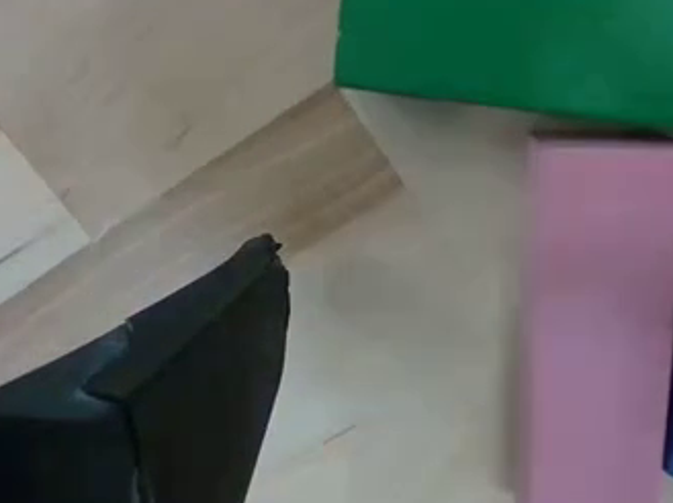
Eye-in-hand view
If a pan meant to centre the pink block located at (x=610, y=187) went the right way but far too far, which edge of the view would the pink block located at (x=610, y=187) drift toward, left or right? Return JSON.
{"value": "left"}
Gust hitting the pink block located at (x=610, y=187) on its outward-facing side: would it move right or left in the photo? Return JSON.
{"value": "left"}
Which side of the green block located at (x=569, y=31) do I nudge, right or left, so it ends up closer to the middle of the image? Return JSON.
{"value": "right"}
